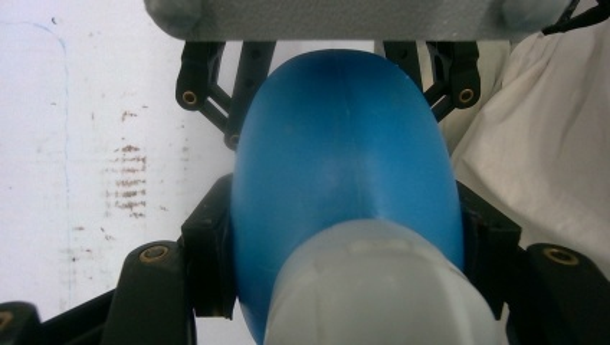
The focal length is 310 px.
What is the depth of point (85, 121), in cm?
30.7
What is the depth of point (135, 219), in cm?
31.1
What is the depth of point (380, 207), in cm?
6.5
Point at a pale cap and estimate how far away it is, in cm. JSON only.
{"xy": [374, 286], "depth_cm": 5.0}
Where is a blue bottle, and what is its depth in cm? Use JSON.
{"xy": [346, 166], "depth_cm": 6.7}
